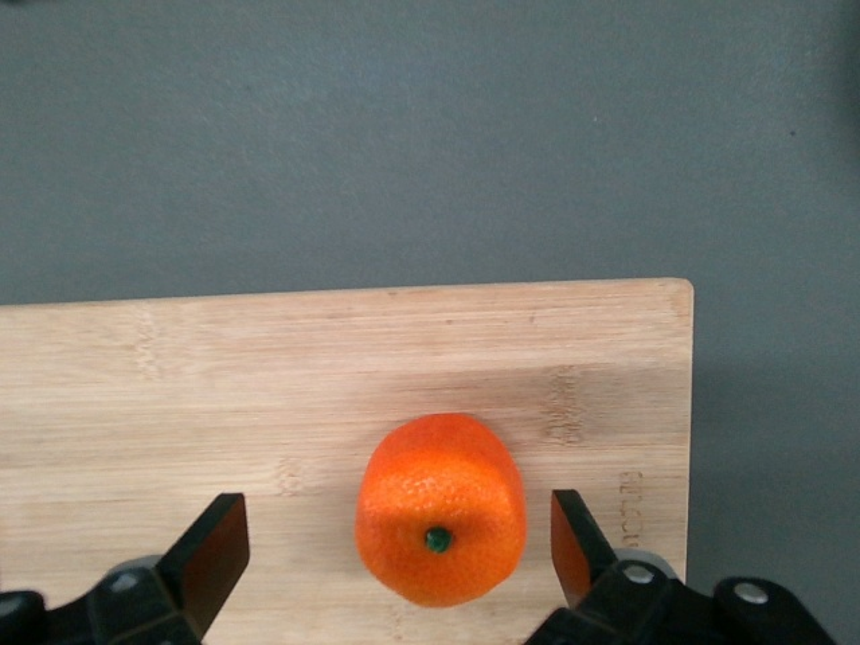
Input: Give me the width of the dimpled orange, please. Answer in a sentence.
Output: To fit around the dimpled orange, the fingers should spread 6.2 centimeters.
